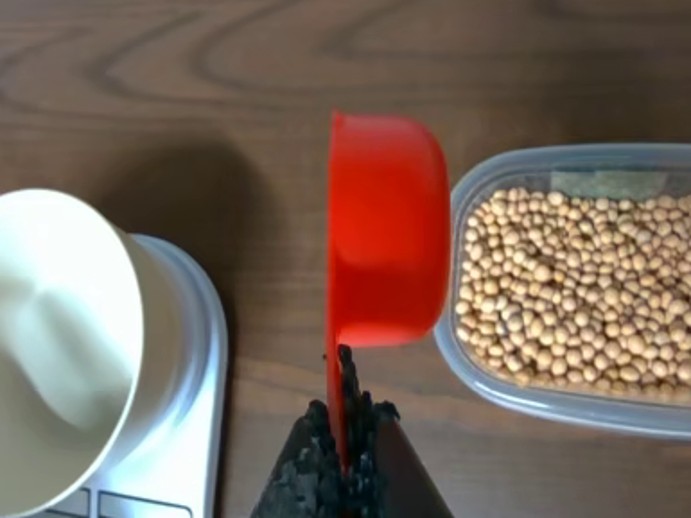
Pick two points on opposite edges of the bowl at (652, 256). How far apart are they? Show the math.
True span ~ 12.1 cm
Edges: (645, 434), (657, 144)
Span in pixels = sqrt((657 - 645)**2 + (434 - 144)**2) = 290 px
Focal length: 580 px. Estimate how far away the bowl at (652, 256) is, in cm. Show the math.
Distance from the camera = focal length * true span / span in pixels = 580 * 12.1 / 290 = 24.2 cm
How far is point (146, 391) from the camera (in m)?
0.28
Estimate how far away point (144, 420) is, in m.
0.29
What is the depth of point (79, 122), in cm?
44.8
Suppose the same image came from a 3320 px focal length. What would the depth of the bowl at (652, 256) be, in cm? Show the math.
Distance from the camera = focal length * true span / span in pixels = 3320 * 12.1 / 290 = 138.5 cm
